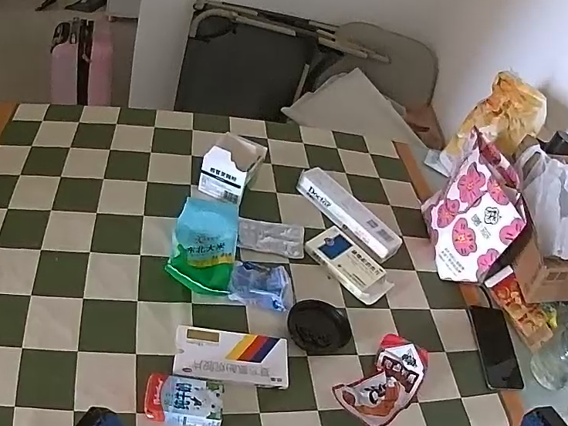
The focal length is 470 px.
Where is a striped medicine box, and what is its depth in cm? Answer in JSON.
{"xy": [233, 358], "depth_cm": 57.7}
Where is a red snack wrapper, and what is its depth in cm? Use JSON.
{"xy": [383, 381], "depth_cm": 62.0}
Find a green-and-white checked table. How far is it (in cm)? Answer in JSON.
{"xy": [48, 358], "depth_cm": 49.3}
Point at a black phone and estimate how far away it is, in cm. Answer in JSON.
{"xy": [495, 346], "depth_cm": 73.2}
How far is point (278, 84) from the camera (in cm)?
142.3
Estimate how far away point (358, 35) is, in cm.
141.1
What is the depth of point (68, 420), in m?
0.46
